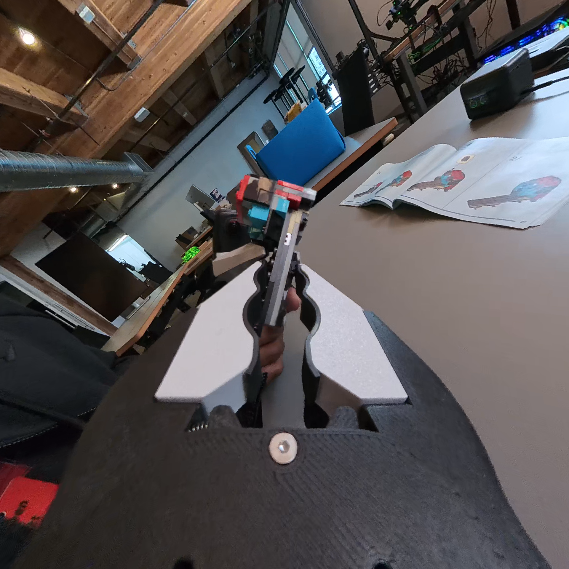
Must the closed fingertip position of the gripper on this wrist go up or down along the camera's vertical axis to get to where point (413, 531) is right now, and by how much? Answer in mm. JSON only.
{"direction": "down", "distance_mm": 57}

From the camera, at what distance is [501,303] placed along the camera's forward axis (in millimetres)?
174

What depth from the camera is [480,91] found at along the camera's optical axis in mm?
372

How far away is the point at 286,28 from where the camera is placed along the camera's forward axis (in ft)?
16.295

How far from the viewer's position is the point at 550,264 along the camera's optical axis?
0.170 meters

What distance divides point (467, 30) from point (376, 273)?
10.229ft

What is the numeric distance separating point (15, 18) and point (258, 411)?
436.3 cm

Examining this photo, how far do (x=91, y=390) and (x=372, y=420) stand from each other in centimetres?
31.1

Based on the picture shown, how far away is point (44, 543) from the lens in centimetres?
4.1

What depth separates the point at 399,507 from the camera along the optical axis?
43mm

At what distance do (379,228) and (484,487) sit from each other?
0.348 meters

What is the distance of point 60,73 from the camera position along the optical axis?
3.170m

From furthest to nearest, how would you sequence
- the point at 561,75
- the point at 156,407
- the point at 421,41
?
the point at 421,41 → the point at 561,75 → the point at 156,407

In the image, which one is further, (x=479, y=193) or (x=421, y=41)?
(x=421, y=41)

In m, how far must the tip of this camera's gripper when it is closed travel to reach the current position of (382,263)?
0.187

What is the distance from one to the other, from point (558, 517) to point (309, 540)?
0.449ft

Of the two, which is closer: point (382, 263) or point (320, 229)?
point (382, 263)

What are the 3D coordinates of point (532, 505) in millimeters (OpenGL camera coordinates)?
(110, -98, -105)

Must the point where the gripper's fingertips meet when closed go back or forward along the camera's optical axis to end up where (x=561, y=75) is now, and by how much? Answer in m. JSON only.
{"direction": "forward", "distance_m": 0.182}

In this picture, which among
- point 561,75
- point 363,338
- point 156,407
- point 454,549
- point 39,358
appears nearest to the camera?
point 454,549

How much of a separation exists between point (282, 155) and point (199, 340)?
127.4 centimetres

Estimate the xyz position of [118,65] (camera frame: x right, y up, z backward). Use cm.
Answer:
(-244.6, 323.2, -351.6)

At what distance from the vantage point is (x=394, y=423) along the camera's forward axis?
5.9 centimetres

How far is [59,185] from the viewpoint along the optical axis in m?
3.294

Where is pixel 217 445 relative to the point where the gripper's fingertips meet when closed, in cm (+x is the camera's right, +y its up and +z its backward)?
(-1.3, -4.9, 10.2)

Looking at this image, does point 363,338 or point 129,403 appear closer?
point 129,403

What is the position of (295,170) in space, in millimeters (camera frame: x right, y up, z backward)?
(57, 582, -1215)
